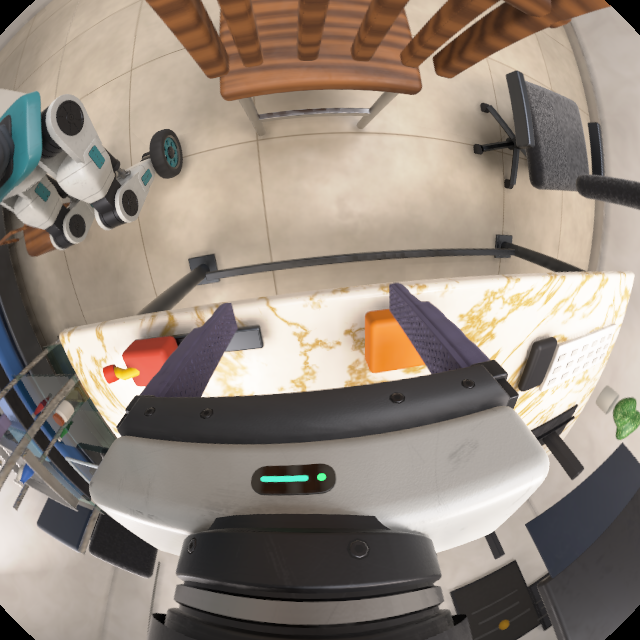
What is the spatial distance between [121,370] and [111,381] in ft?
0.10

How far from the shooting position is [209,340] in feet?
0.51

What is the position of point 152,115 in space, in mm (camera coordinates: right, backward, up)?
(-740, -711, 903)

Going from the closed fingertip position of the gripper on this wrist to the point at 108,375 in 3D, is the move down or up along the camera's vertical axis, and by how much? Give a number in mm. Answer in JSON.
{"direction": "down", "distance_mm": 90}

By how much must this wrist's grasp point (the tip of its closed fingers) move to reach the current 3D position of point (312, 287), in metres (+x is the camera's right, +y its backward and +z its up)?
(-0.026, -0.934, 0.133)

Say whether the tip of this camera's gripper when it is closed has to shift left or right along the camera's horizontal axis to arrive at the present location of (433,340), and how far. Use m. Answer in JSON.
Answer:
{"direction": "right", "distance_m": 0.065}

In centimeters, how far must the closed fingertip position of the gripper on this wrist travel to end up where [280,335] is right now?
17.7

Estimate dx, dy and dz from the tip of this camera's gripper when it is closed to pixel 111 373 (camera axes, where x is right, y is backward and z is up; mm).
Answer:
(-289, -70, -87)

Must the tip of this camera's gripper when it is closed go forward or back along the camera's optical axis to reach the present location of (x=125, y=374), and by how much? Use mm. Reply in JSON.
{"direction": "forward", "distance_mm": 72}

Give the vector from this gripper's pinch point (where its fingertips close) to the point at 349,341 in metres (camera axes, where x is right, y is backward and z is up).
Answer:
(0.052, -0.181, -0.044)

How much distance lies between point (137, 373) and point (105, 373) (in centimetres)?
5.6

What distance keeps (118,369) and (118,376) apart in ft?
0.03

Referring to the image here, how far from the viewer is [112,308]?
1.07 metres

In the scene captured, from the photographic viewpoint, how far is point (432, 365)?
12.5cm

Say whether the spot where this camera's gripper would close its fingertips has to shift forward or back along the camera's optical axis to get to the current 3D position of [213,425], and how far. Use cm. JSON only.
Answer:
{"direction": "back", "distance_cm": 14.0}

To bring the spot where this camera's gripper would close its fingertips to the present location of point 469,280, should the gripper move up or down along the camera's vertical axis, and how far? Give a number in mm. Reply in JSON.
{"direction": "up", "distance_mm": 54}

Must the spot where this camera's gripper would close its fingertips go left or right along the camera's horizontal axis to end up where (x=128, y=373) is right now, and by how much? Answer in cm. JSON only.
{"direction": "left", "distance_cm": 25.6}

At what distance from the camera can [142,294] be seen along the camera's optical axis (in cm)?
106.7

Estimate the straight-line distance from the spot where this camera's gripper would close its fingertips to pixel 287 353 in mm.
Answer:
196

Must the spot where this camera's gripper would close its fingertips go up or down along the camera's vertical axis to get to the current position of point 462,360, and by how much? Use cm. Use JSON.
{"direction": "down", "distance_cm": 2.9}
